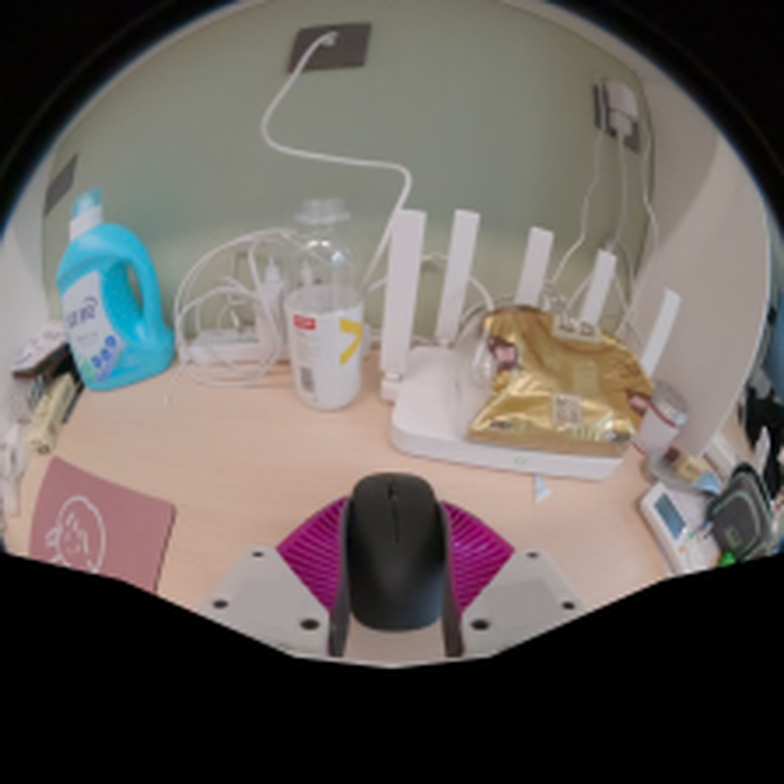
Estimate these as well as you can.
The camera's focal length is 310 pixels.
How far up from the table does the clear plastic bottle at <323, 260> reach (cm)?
18.2 centimetres.
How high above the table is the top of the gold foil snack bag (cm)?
12.2 centimetres.
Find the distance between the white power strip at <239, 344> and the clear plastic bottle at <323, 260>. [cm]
17.4 centimetres.
